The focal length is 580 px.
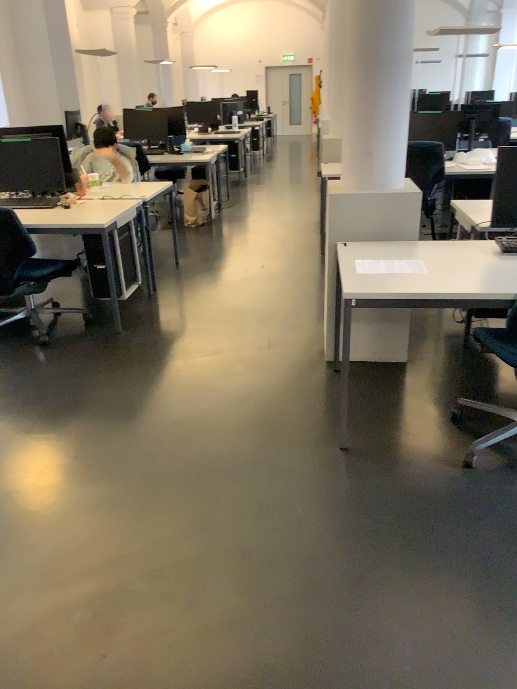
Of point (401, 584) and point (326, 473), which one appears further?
point (326, 473)

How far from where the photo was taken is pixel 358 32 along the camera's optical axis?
2777 millimetres

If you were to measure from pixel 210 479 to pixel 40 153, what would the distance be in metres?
2.88

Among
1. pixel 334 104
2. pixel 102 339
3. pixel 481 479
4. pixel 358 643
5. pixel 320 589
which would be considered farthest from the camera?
pixel 102 339

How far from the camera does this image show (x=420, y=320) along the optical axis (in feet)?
12.4

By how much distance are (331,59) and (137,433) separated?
2.09 meters

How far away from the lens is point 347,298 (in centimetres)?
229

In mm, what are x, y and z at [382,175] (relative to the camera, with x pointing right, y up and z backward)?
(655, 850, -3016)

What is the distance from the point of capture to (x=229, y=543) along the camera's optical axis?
6.63ft

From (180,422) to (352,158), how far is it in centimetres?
162

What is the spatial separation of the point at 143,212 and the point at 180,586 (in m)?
3.30

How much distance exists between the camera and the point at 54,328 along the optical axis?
3865 mm

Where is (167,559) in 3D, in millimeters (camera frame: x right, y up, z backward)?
(-308, -760, -1960)

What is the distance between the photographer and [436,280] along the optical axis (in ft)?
7.66

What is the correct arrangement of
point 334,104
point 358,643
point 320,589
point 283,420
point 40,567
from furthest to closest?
point 334,104
point 283,420
point 40,567
point 320,589
point 358,643

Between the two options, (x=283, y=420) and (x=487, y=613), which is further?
(x=283, y=420)

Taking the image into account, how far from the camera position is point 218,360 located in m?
3.39

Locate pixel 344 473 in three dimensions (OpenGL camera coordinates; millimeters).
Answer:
(360, -564, -2373)

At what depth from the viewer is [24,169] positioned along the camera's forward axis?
413 cm

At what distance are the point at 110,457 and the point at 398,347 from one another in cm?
179

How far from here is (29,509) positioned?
2.21 metres

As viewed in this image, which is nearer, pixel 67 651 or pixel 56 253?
pixel 67 651

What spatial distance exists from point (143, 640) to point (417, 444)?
143cm
